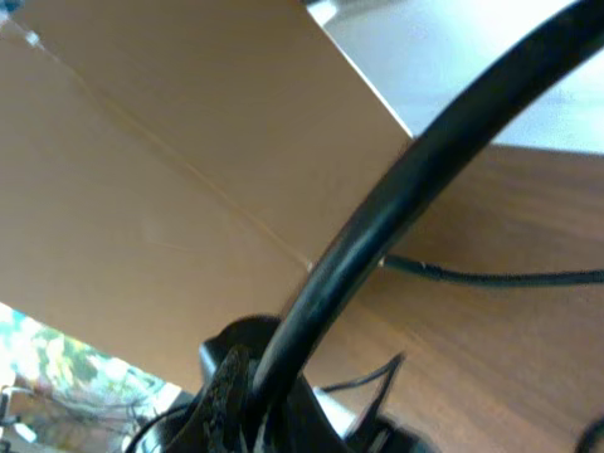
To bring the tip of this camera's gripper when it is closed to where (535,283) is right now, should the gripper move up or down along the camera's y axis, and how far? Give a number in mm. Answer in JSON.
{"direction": "down", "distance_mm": 49}

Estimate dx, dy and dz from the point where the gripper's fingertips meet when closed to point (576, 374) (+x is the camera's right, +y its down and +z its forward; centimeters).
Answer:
(35.8, 15.4, 45.9)

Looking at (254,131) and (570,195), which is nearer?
(570,195)

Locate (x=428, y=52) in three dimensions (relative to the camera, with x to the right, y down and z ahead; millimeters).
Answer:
(224, -312, 752)

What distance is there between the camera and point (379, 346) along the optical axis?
76.3 centimetres

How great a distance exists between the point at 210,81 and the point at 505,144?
594 mm

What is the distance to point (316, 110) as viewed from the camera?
2.991ft

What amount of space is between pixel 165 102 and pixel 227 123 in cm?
12.9

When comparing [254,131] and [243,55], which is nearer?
[243,55]

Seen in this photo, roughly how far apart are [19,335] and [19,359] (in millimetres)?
138

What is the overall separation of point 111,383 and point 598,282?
254.0 centimetres

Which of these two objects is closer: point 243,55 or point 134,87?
point 134,87

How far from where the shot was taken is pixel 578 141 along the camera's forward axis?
71.6 cm

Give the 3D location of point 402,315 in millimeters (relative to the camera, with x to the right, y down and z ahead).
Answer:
(181, 163, 772)

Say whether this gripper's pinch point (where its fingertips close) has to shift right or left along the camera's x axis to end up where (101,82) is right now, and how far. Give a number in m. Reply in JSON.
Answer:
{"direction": "left", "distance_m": 0.344}

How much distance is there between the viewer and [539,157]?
0.777m

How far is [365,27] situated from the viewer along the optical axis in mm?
798

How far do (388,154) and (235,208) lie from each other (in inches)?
16.53

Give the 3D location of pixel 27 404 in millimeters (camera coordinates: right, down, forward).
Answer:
(-1513, 982, 2102)

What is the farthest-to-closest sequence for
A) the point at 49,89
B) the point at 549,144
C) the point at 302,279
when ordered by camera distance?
the point at 302,279 > the point at 549,144 > the point at 49,89

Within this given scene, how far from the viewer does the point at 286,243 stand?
0.960 m

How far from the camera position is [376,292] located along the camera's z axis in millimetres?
840

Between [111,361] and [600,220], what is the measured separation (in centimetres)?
248.9

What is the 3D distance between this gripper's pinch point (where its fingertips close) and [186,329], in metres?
0.856

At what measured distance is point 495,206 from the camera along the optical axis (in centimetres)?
77.9

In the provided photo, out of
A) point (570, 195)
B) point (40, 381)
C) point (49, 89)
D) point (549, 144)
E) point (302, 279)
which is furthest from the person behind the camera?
point (40, 381)

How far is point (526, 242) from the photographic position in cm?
70.0
